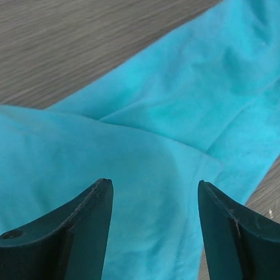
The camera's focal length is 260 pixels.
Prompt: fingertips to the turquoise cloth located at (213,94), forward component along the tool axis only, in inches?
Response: 3.2 in

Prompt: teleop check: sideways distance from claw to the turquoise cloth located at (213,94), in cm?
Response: Right: 4.4 cm

